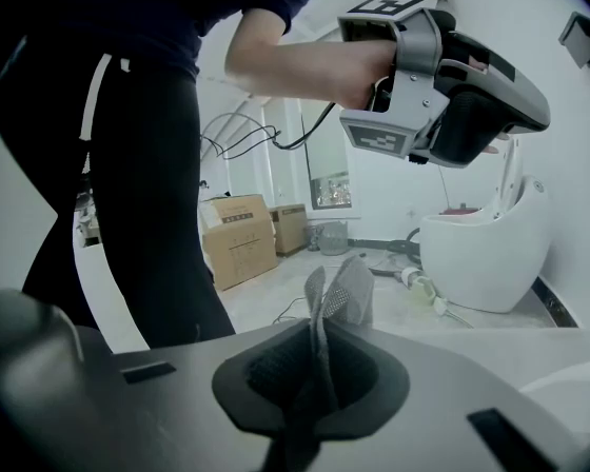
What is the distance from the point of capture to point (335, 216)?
2.049m

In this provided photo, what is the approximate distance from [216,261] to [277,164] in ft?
7.546

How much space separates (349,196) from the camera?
1.973 m

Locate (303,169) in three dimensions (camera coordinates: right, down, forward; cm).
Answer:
(12.9, -108.5, 248.9)

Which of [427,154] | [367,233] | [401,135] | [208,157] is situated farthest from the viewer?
[208,157]

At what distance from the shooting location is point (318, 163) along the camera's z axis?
7.550 feet

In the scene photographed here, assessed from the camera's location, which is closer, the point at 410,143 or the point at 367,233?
the point at 410,143

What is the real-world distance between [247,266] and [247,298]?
0.333 m

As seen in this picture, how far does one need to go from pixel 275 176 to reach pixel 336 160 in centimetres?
132.3

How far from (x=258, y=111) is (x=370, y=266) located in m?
3.843

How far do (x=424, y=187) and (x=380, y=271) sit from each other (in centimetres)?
95.5

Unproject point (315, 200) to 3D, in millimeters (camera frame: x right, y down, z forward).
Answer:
(314, -551, 2443)

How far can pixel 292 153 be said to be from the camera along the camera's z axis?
2.574 m

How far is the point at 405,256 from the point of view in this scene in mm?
1309

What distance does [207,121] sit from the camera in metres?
3.758

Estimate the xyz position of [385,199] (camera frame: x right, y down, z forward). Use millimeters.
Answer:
(958, -398, 1532)

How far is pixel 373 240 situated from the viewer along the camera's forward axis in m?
1.677

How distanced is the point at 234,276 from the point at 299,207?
3.928 ft

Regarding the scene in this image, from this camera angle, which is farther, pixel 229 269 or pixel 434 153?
pixel 229 269

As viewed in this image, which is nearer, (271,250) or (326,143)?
(271,250)

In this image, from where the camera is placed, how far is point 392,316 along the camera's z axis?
65.5 centimetres

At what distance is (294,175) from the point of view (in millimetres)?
2606

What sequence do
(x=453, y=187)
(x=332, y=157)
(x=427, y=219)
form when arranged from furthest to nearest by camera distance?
1. (x=332, y=157)
2. (x=453, y=187)
3. (x=427, y=219)
